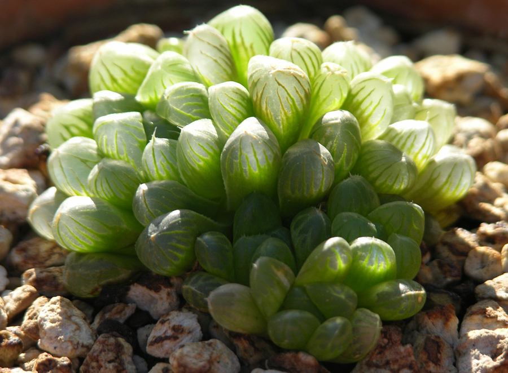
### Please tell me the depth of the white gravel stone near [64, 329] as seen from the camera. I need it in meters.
0.121 meters

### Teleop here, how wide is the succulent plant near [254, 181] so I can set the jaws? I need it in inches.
2.8 inches

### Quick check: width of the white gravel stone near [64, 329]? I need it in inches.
0.4 inches

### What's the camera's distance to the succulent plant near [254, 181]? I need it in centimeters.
12.0 centimeters

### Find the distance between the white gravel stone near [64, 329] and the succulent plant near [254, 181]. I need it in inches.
1.6 inches

